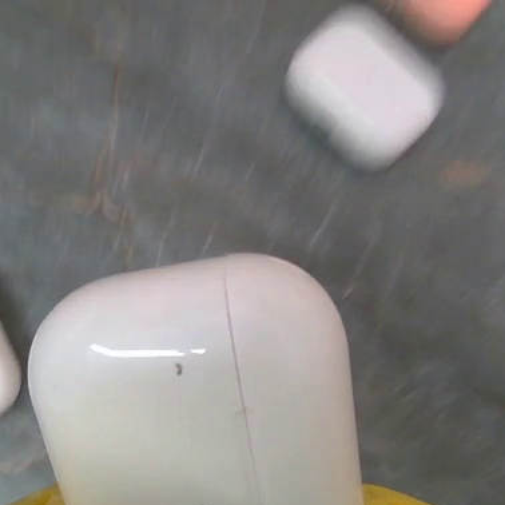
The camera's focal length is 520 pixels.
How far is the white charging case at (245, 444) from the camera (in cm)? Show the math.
Actual span ~ 4.1 cm
Edges: (58, 478), (354, 426)
Span in pixels = sqrt((354 - 58)**2 + (478 - 426)**2) = 301 px
Distance from the camera = focal length * actual span / span in pixels = 520 * 4.1 / 301 = 7.1 cm
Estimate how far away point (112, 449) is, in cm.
6.8
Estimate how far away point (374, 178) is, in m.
0.219
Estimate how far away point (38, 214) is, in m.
0.202
